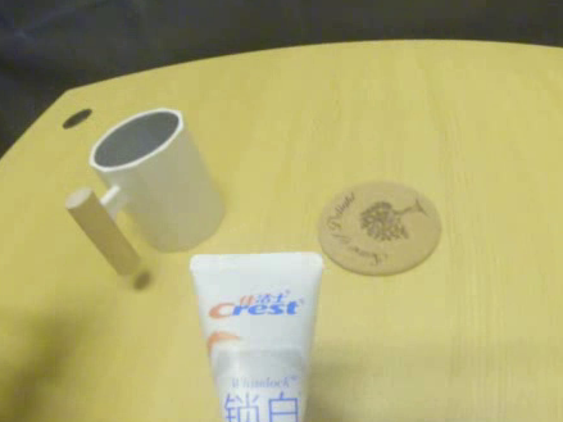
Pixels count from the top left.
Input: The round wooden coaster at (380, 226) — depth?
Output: approximately 30.5 cm
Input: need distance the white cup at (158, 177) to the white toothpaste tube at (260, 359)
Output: approximately 18.9 cm
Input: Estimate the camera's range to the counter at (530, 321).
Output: approximately 22.1 cm
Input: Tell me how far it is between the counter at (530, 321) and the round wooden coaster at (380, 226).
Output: approximately 13.1 cm
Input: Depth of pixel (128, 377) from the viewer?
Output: approximately 24.5 cm
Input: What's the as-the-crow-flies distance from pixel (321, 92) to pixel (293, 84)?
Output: approximately 5.5 cm
